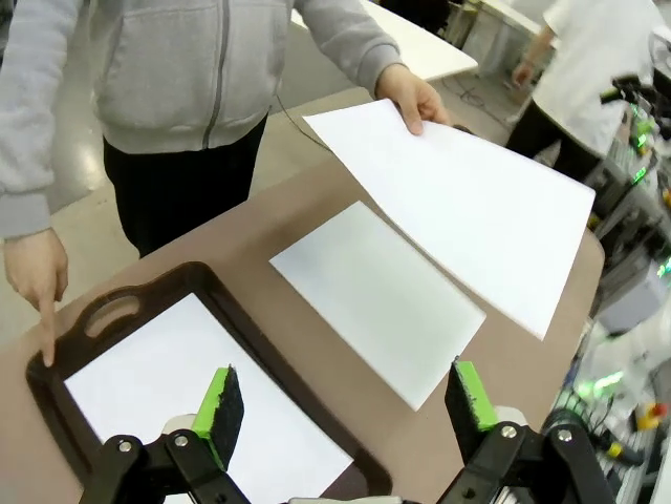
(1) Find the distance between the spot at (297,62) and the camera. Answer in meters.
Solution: about 2.329 m
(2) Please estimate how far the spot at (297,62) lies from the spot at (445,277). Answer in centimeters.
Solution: about 221.8 cm
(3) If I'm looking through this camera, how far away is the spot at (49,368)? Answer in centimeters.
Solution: about 35.4 cm
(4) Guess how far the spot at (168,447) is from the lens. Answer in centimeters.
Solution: about 8.9 cm
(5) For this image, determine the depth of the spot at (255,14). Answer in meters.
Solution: about 0.470 m
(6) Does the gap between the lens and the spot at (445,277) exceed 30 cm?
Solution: yes
